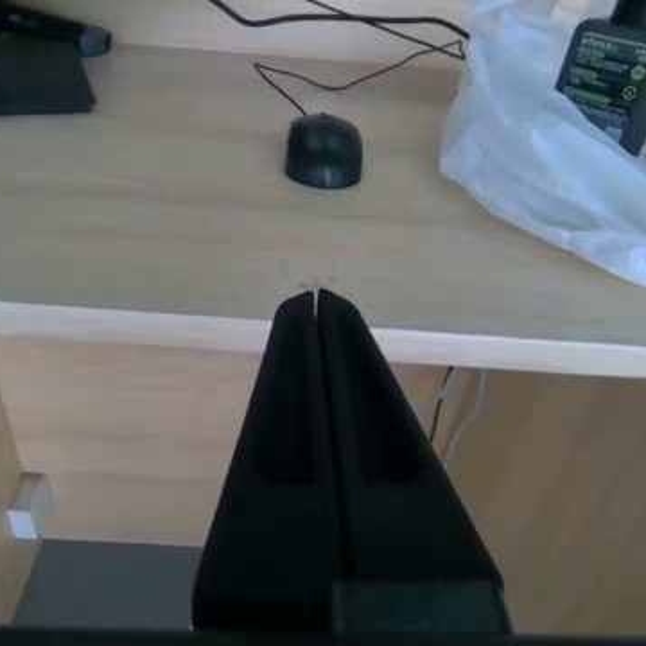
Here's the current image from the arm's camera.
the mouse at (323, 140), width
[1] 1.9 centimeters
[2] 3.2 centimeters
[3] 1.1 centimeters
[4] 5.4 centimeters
[4]
